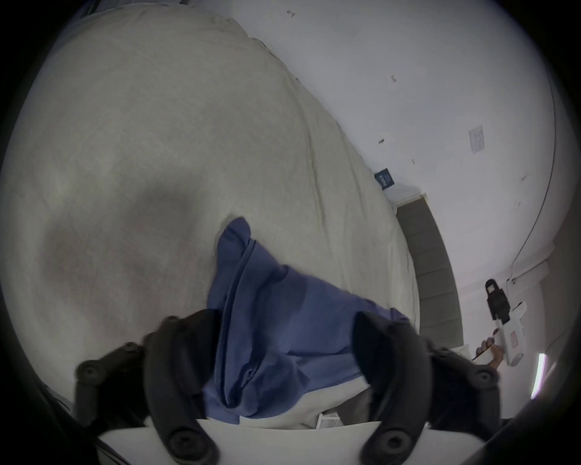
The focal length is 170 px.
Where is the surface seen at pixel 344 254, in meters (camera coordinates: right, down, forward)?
(0.096, 0.037, 0.298)

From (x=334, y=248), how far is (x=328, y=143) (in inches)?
13.16

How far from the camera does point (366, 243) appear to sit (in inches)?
16.24

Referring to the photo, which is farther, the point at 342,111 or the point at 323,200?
the point at 342,111

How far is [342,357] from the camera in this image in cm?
19.5

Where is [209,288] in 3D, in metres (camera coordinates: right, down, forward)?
(-0.061, 0.041, 0.117)

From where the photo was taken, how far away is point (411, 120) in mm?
768

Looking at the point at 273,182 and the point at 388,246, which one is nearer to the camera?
the point at 273,182

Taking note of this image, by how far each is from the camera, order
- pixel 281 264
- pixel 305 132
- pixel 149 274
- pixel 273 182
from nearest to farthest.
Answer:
pixel 149 274 → pixel 281 264 → pixel 273 182 → pixel 305 132

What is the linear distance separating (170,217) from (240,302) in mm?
85

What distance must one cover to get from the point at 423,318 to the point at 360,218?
82.4cm

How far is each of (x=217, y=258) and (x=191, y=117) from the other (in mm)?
157

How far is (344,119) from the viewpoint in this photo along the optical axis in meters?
0.885

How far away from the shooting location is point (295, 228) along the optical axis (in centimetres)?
21.5

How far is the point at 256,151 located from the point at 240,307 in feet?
0.599

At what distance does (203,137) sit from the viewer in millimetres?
149

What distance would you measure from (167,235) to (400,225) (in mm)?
1400

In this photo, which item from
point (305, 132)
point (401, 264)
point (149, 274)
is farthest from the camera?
point (401, 264)

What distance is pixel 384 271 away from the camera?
482 millimetres

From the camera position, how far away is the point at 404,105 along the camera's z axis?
2.309 ft

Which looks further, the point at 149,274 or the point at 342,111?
the point at 342,111

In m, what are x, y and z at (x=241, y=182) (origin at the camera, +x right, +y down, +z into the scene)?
(-0.052, -0.053, 0.172)

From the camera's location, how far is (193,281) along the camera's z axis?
0.109 m
